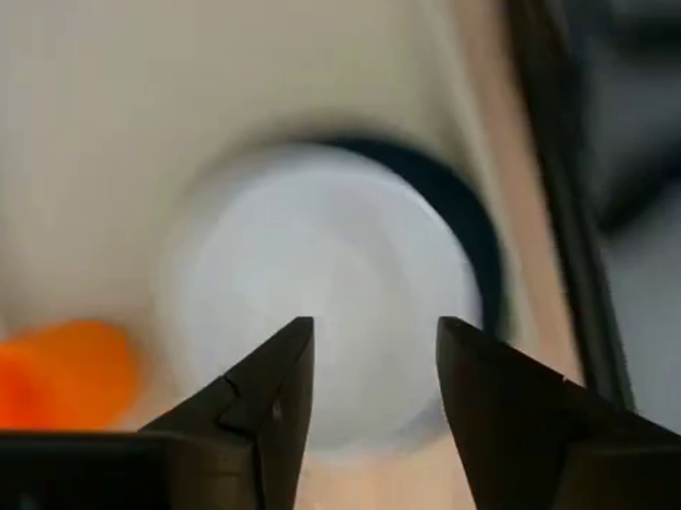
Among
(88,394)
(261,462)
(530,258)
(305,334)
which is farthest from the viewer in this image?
(530,258)

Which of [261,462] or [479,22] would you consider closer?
[261,462]

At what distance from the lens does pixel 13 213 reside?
0.319 m

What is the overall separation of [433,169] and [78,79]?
0.245 metres

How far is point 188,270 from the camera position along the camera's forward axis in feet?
1.027

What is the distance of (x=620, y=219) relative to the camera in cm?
29.4

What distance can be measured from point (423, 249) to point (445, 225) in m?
0.021

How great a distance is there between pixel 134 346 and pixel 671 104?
0.372 m

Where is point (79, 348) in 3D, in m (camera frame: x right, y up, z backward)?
(-0.159, -0.057, -0.278)

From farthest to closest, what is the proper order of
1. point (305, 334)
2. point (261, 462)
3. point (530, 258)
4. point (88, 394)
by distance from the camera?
point (530, 258) → point (88, 394) → point (305, 334) → point (261, 462)

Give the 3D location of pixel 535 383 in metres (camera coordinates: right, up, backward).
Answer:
(0.029, -0.019, -0.072)

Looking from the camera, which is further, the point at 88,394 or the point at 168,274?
the point at 168,274

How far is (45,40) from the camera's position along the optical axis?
309mm

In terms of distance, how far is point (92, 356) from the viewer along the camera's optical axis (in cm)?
28.4

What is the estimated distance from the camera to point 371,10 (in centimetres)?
29.3

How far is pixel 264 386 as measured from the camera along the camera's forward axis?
70mm

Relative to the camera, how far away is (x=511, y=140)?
0.295 m

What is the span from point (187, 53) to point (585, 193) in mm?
266

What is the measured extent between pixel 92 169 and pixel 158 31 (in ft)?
0.335

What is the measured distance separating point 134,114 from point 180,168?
0.157 ft

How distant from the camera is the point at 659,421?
30.3 centimetres

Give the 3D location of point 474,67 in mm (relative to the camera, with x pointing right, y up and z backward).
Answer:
(81, 114, -291)
